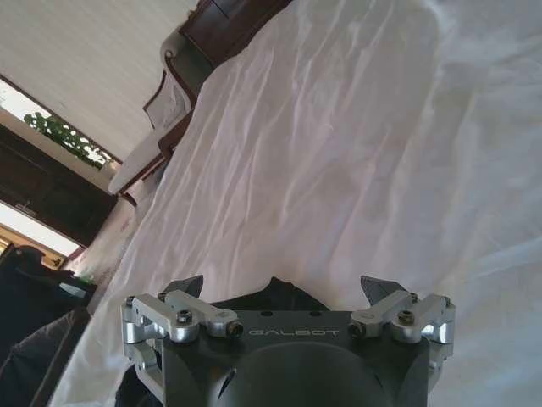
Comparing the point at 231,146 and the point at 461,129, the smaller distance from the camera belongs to the point at 461,129.
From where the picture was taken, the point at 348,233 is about 14.1 in away.
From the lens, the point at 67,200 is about 169.1 in away.
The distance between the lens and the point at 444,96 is 15.1 in.
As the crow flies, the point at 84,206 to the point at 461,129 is 191.0 in.
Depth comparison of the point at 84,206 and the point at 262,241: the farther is the point at 84,206.
